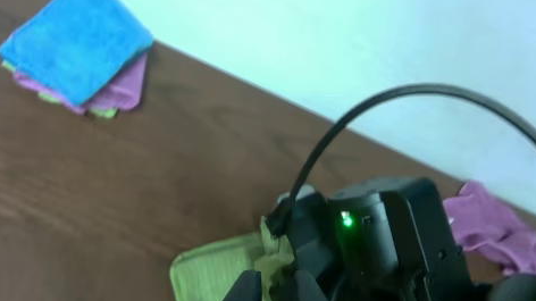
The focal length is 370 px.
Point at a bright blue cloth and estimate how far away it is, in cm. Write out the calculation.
Position in the image: (74, 44)
Endpoints: (37, 80), (121, 3)
Apparent size = √((121 − 37)² + (80 − 3)²) = 114 px
Real size ≈ 13.6 cm
Distance = focal length × real size / apparent size = 370 × 13.6 / 114 = 44.1 cm
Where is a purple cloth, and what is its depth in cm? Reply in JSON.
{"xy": [491, 232], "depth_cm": 67.0}
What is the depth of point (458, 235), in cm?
64.6
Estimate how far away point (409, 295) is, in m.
0.21
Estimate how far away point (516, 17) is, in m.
0.54
